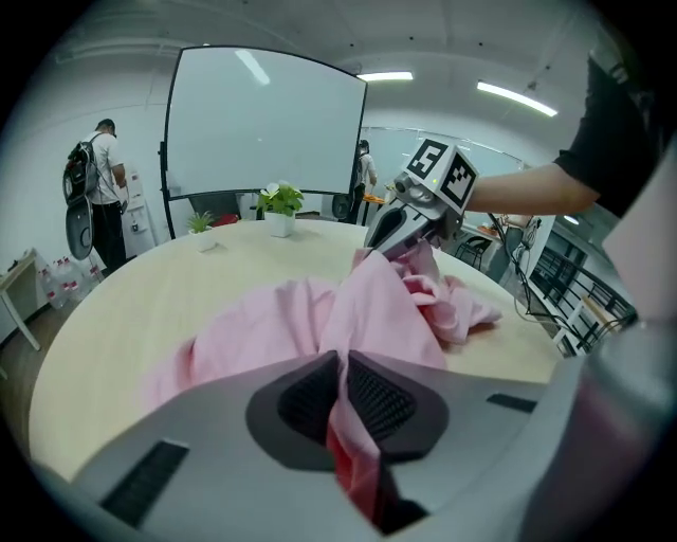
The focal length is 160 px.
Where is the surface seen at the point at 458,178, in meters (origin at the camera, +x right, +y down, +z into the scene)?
(0.137, -0.109, 0.141)

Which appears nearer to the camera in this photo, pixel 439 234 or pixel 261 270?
pixel 439 234

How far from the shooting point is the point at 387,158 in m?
2.95

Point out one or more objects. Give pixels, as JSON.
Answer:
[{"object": "big white screen", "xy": [264, 115]}]

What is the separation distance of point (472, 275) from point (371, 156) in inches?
150.21

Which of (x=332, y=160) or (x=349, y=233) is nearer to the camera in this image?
(x=349, y=233)

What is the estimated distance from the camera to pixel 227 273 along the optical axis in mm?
246

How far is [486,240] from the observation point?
2102 millimetres

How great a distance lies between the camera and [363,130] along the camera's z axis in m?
2.92

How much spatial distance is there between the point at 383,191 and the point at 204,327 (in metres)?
3.85

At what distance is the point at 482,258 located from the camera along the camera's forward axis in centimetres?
225.7

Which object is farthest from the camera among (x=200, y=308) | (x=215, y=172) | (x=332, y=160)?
(x=332, y=160)

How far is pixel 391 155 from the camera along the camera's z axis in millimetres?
2891

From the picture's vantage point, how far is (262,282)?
0.789ft

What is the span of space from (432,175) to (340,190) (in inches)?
42.76

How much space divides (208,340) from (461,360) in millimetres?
277

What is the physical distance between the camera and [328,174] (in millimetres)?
995

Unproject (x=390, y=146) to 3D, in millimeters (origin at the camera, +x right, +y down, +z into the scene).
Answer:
(1130, -2747, 2818)
